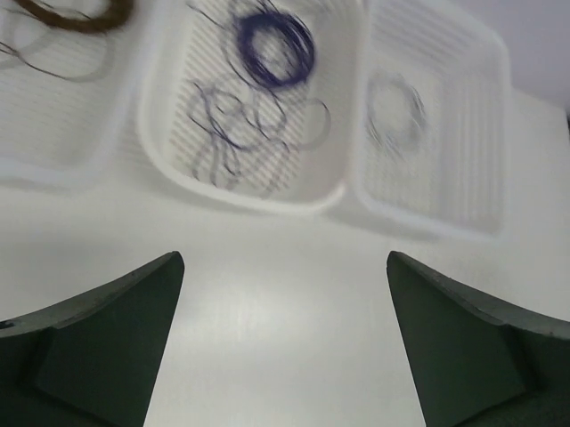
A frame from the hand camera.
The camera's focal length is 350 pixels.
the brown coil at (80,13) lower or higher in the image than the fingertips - Higher
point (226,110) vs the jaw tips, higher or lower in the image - Higher
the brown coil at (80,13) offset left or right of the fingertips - Left 9 inches
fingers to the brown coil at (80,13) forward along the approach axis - 14 inches
